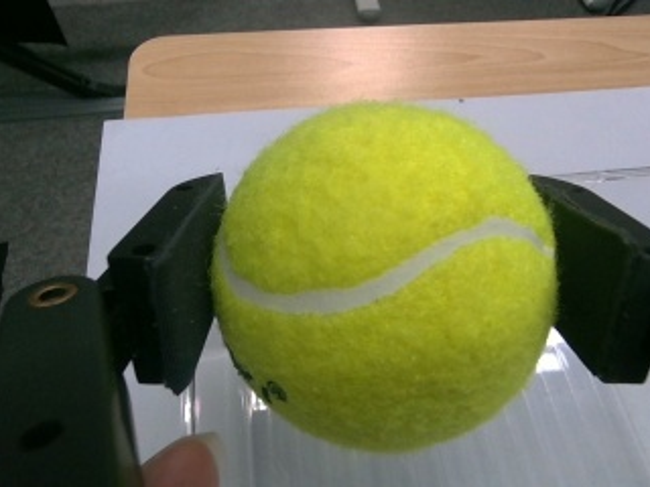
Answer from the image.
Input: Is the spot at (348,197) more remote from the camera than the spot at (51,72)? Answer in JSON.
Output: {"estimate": false}
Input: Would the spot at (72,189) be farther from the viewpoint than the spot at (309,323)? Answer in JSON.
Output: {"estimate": true}
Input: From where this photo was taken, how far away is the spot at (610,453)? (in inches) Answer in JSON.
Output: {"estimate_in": 6.5}
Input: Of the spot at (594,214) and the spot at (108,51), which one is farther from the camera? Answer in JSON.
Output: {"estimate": "spot at (108,51)"}
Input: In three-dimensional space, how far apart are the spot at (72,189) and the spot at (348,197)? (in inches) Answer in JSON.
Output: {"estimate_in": 43.3}
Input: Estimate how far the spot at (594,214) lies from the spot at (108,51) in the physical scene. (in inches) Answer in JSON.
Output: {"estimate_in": 56.6}
